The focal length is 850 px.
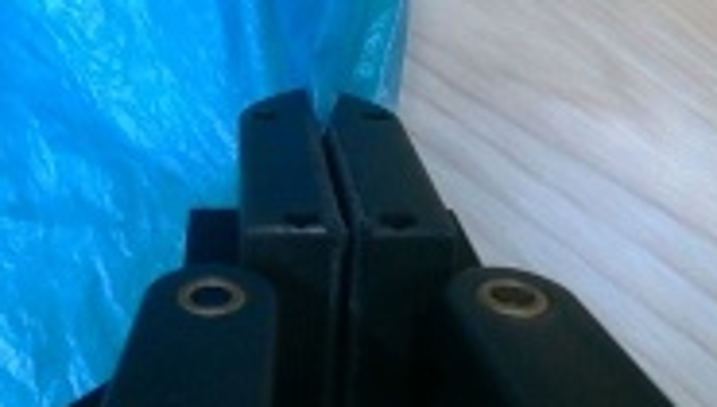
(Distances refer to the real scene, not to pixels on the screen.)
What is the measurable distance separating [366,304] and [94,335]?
0.108ft

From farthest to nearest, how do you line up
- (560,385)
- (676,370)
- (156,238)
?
(676,370) > (156,238) > (560,385)

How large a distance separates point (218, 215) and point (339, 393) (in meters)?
0.02

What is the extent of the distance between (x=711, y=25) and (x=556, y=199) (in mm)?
36

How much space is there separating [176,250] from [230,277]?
0.072 feet

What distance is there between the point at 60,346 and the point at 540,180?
0.07 meters

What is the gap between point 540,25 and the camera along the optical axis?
0.410 feet

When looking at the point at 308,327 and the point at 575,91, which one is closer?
the point at 308,327

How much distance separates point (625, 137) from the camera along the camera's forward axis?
0.411 feet

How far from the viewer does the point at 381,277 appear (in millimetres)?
78

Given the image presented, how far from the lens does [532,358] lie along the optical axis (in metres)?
0.07

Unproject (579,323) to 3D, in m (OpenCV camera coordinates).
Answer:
(0.017, 0.010, 0.073)

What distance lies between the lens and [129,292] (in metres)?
0.09

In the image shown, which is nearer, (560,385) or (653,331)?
(560,385)

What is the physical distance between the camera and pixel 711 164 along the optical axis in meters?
0.13

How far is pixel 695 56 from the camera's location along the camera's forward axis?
0.422ft

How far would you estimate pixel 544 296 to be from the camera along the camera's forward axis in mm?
77

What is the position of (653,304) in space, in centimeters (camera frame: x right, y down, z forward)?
(3.9, 1.3, 12.3)

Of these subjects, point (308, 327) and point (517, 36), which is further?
point (517, 36)

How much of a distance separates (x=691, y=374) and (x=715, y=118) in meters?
0.04

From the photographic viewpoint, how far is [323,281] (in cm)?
7.9

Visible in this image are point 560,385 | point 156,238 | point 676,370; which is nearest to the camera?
point 560,385

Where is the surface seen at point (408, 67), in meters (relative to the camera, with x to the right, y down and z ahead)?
(0.006, -0.019, 0.116)
